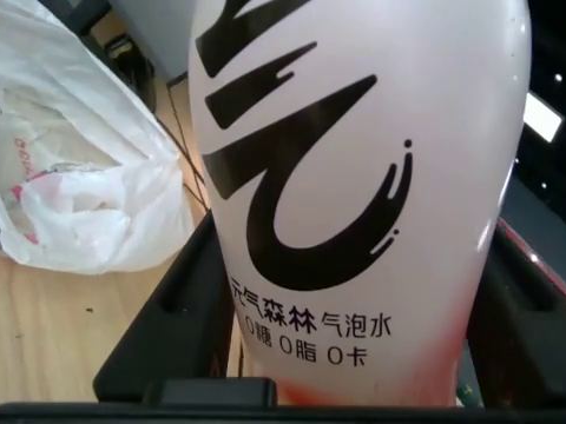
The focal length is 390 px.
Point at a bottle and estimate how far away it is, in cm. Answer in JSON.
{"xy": [357, 93], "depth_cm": 5.9}
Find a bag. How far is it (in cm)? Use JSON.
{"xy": [61, 178], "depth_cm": 36.0}
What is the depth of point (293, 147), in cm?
6.4
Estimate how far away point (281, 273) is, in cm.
7.5
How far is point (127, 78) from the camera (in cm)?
81.2
